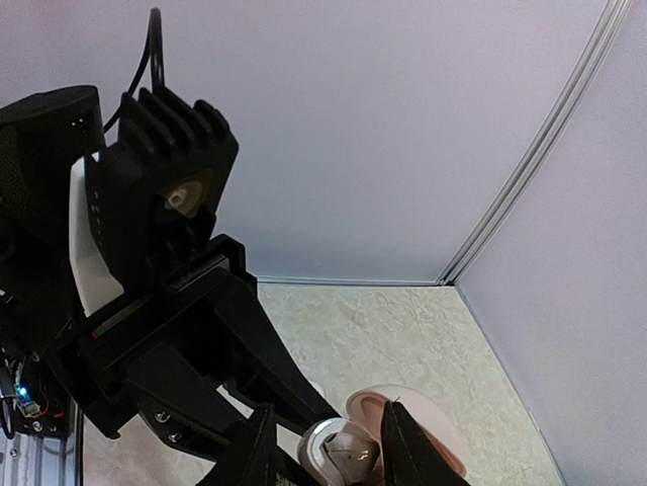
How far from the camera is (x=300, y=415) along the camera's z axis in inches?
4.64

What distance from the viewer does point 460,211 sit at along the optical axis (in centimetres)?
66.5

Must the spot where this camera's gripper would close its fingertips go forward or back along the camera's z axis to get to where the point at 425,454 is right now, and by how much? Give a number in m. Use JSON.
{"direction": "back", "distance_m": 0.030}

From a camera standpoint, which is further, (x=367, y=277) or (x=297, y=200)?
(x=367, y=277)

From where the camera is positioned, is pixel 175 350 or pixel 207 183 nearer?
pixel 207 183

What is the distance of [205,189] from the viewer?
0.284 feet

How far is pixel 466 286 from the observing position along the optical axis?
747 mm

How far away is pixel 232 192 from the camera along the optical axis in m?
0.500

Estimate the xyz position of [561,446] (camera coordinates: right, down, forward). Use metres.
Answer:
(0.438, 0.378, 0.456)

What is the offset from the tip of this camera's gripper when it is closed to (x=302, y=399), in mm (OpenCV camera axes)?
(-9, 3, 21)

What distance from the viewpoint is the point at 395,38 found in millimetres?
398

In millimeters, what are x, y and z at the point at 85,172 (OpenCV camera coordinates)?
(-59, -17, 69)

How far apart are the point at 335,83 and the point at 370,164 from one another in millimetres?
150

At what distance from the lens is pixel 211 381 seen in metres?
0.148

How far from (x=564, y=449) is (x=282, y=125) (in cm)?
73.5

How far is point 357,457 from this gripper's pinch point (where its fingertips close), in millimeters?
16

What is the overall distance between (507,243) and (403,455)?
69.1cm

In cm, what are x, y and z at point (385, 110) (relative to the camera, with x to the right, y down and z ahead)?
(8.8, -19.0, 47.2)

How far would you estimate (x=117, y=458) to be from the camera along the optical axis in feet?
0.915

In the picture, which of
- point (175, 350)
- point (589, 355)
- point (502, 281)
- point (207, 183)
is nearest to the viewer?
point (207, 183)

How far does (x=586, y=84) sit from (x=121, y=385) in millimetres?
763

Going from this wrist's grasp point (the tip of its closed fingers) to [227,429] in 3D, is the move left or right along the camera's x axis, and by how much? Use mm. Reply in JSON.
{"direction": "left", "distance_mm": 33}

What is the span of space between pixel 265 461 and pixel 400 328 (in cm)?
54.7

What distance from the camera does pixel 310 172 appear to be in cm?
51.5

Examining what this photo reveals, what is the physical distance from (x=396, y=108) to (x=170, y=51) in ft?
1.052

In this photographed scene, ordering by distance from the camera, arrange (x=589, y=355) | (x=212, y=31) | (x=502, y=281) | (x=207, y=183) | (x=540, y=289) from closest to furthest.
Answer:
(x=207, y=183) → (x=212, y=31) → (x=589, y=355) → (x=540, y=289) → (x=502, y=281)

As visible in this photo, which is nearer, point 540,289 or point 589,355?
point 589,355
